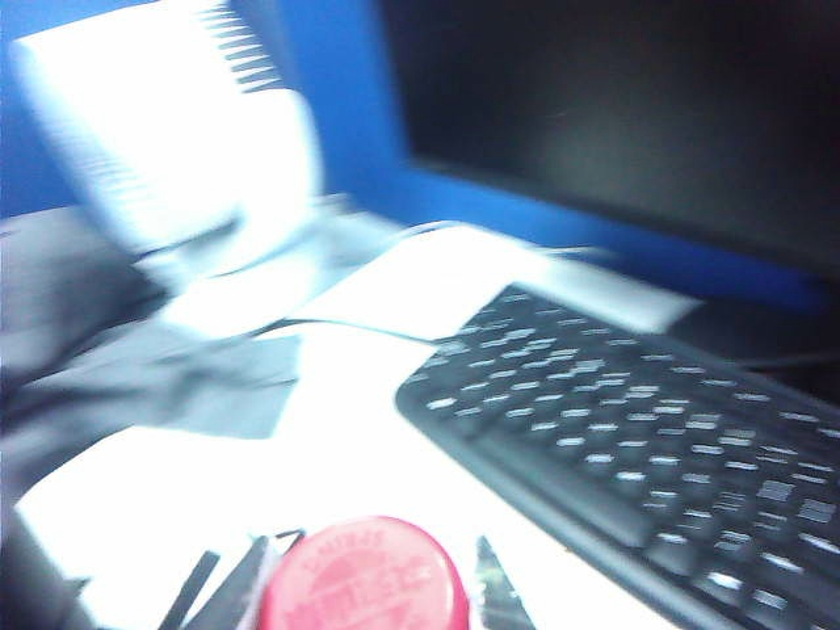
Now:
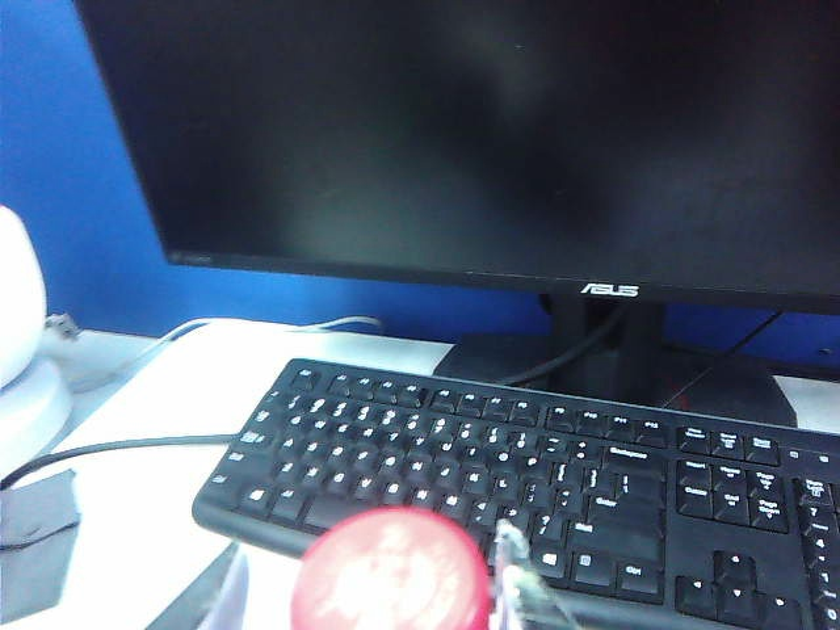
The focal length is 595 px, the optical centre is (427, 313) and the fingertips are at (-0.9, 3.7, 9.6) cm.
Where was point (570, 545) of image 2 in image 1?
[757, 575]
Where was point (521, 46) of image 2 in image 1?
out of view
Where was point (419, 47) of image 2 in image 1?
out of view
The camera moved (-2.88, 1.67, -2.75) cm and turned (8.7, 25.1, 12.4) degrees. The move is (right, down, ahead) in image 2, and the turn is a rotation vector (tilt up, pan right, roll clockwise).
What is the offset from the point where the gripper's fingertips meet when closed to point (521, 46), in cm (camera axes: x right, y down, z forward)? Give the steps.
Match in image 1: out of view, so can't triangulate
Depth ≈ 28.5 cm
Right of the camera = (x - centre x) × depth / focal length = (521 - 427) × 28.5 / 595 = 4.5 cm
Down from the camera = (y - centre y) × depth / focal length = (46 - 313) × 28.5 / 595 = -12.8 cm
Offset = (right, down, depth) - fingertips = (4.5, -12.8, 28.5) - (-0.9, 3.7, 9.6) = (5.4, -16.5, 18.9) cm
Between the fingers? no
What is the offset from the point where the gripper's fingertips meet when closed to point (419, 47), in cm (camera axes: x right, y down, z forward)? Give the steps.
Match in image 1: out of view, so can't triangulate
Depth ≈ 29.7 cm
Right of the camera = (x - centre x) × depth / focal length = (419 - 427) × 29.7 / 595 = -0.4 cm
Down from the camera = (y - centre y) × depth / focal length = (47 - 313) × 29.7 / 595 = -13.3 cm
Offset = (right, down, depth) - fingertips = (-0.4, -13.3, 29.7) - (-0.9, 3.7, 9.6) = (0.5, -17.0, 20.1) cm
Between the fingers? no
